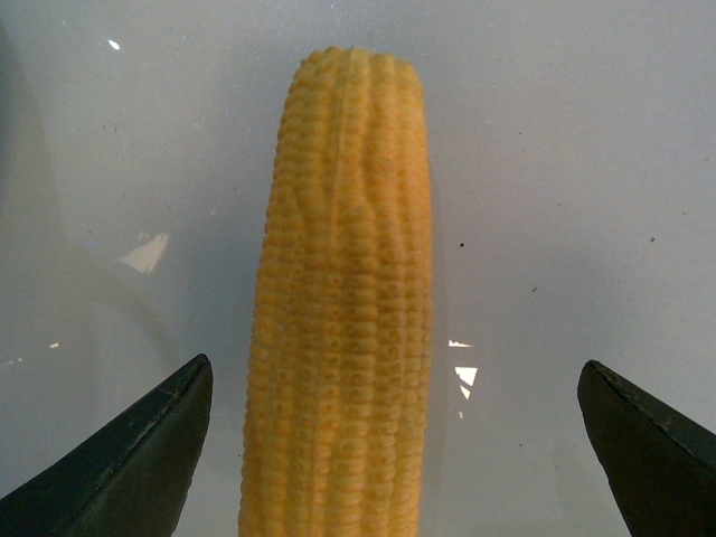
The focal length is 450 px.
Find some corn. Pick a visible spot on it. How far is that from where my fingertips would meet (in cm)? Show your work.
Where the fingertips would meet: at (393, 373), depth: about 10.0 cm
Corn: at (348, 281), depth: about 10.5 cm
Ahead = object depth - fingertip depth = 10.5 - 10.0 = 0.5 cm
Right of the fingertips: about -1.0 cm
Down from the fingertips: about -2.1 cm
Total distance = sqrt(ahead^2 + right^2 + down^2) = sqrt(0.5^2 + (-1.0)^2 + (-2.1)^2) = 2.4 cm
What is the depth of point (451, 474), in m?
0.156
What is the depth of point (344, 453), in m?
0.104
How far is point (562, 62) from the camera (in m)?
0.151
